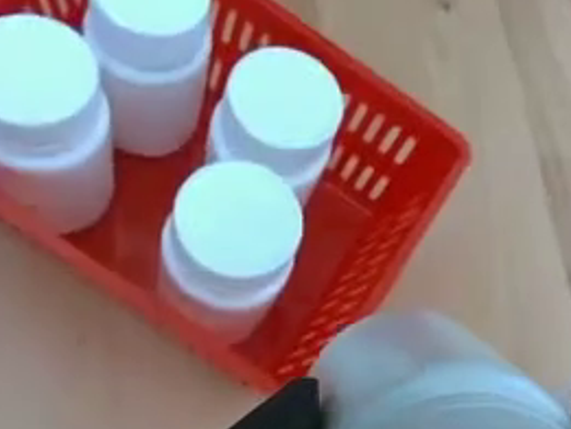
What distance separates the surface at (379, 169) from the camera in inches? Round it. 11in.
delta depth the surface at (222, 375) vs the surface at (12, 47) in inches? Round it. 2in.
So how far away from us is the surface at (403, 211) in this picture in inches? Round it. 10in.
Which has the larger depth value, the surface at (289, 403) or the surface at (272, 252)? The surface at (272, 252).
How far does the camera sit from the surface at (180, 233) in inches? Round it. 8in.
